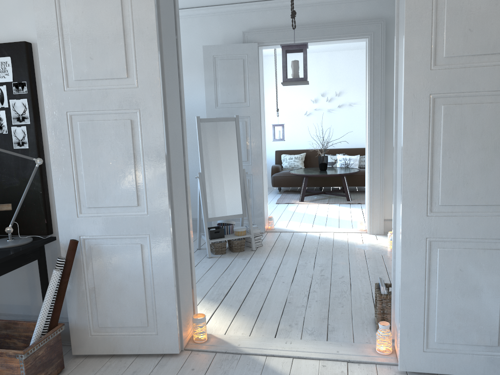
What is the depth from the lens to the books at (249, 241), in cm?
500.0
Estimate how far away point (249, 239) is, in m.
4.992
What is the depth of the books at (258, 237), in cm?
499.0
